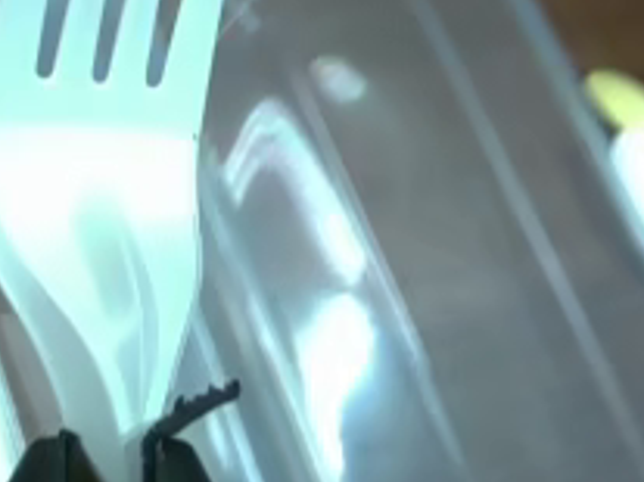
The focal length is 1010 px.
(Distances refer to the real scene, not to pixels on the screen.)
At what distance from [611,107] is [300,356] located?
20.2 cm

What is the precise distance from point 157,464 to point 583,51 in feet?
1.388

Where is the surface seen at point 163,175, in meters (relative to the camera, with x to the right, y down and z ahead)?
(-0.017, -0.007, 0.106)

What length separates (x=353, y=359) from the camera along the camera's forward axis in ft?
1.146

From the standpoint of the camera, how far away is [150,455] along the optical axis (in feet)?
0.291

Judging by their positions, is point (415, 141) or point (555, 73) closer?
point (555, 73)

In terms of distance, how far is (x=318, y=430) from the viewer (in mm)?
333

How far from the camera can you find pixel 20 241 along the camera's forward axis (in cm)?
10.0

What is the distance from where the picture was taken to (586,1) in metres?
0.491

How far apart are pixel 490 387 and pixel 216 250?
11.2cm

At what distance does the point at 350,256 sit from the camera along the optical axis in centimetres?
36.3

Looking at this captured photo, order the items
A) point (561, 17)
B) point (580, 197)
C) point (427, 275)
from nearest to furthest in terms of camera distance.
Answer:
point (580, 197), point (427, 275), point (561, 17)

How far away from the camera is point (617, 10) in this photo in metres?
0.502

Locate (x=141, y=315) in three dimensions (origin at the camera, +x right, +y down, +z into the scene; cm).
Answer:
(-1.9, 0.8, 10.4)

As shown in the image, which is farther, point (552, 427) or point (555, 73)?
point (552, 427)

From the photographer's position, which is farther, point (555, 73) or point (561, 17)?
point (561, 17)

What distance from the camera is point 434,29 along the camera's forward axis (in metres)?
0.322

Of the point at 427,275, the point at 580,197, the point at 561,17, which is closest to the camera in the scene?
the point at 580,197

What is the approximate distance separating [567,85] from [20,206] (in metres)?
0.230

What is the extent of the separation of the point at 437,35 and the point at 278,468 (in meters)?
0.142

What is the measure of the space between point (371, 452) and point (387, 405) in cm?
1.7

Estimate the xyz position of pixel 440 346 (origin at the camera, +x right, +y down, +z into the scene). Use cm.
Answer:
(3.9, 3.6, 37.1)

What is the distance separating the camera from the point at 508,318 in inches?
15.49
